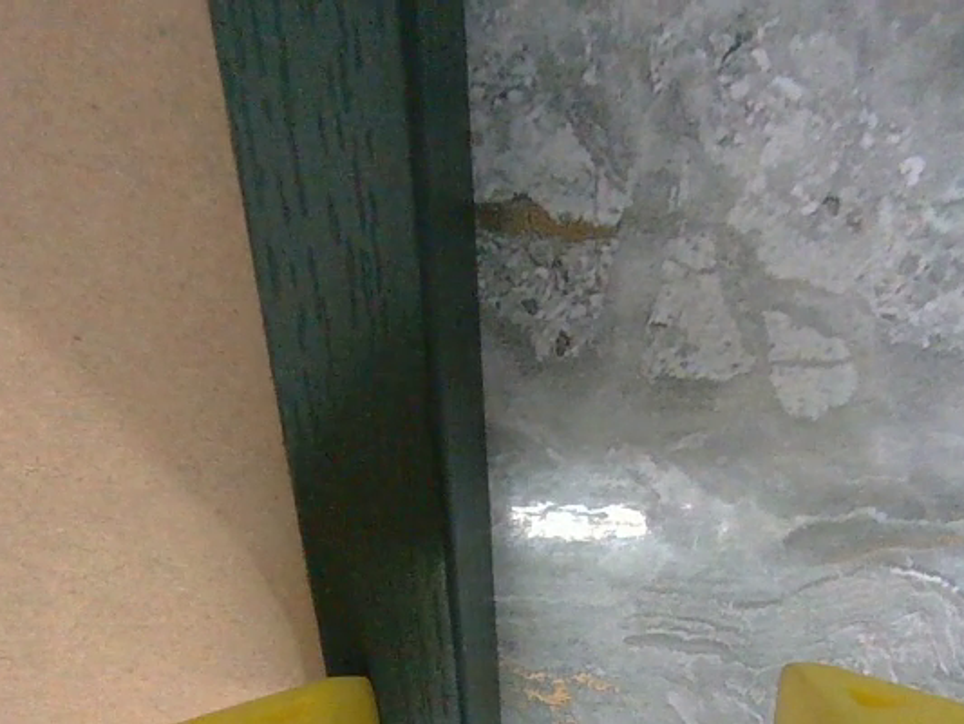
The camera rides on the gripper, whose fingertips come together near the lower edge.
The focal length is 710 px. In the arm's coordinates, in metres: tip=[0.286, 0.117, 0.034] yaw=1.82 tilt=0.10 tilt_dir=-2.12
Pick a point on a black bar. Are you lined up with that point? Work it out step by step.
Black bar: at (344, 89)
Going straight down, the gripper lands at: (582, 602)
Offset right in the picture ≈ -0.020 m
Offset up in the picture ≈ 0.074 m
Picture right, in the arm's axes = (cos(yaw), sin(yaw)) = (cos(1.82), sin(1.82)) = (-0.247, 0.969)
Picture up, in the arm's axes = (-sin(yaw), cos(yaw)) = (-0.969, -0.247)
Move = offset right · picture right + offset up · picture up = -0.020 · (-0.247, 0.969) + 0.074 · (-0.969, -0.247) = (-0.067, -0.038) m
Goal = tip + move = (0.286, 0.117) + (-0.067, -0.038) = (0.219, 0.079) m
Length of the move = √((-0.067)² + (-0.038)²) = 0.077 m
Lined up (within 0.02 m)? 0.077 ≥ 0.02, so no
